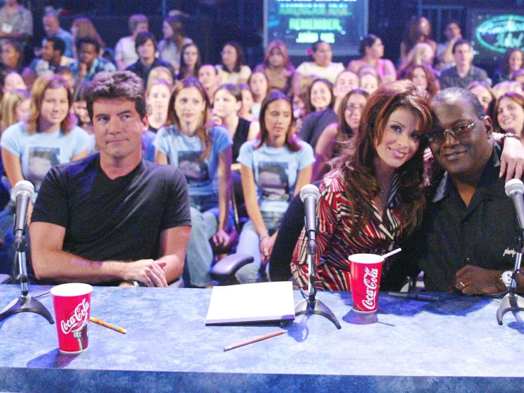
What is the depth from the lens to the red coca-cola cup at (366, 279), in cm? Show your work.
Edge pixels: (366, 253), (366, 312)
Actual size parallel to the image plane ≈ 16.4 cm
Size in pixels = 312 - 253 = 59 px
Focal length ≈ 650 px
Distance = focal length × actual size / size in pixels = 650 × 16.4 / 59 = 180.7 cm
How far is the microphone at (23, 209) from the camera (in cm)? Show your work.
Edge pixels: (27, 180), (27, 248)
Actual size parallel to the image plane ≈ 18.6 cm
Size in pixels = 248 - 180 = 68 px
Distance = focal length × actual size / size in pixels = 650 × 18.6 / 68 = 177.8 cm
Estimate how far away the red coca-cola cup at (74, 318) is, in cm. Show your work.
Edge pixels: (71, 283), (71, 353)
Actual size parallel to the image plane ≈ 16.5 cm
Size in pixels = 353 - 283 = 70 px
Distance = focal length × actual size / size in pixels = 650 × 16.5 / 70 = 153.2 cm
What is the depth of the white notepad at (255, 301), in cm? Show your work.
Edge pixels: (208, 305), (294, 301)
Actual size parallel to the image plane ≈ 24.6 cm
Size in pixels = √((294 - 208)² + (305 - 301)²) = 86 px
Distance = focal length × actual size / size in pixels = 650 × 24.6 / 86 = 185.9 cm
